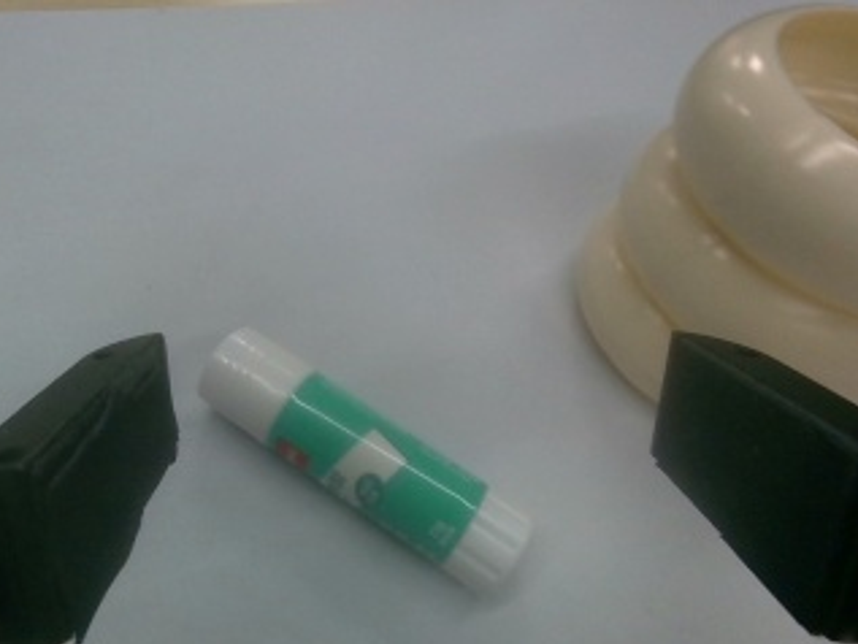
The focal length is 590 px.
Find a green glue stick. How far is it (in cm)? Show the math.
Position in the image: (372, 464)
Edges: (215, 355), (516, 562)
Apparent size = sqrt((516 - 215)^2 + (562 - 355)^2) = 365 px
Real size ≈ 9.8 cm
Distance from the camera = focal length * real size / apparent size = 590 * 9.8 / 365 = 15.8 cm
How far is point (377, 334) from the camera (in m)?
0.203
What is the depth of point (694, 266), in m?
0.160
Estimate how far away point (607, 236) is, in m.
0.198
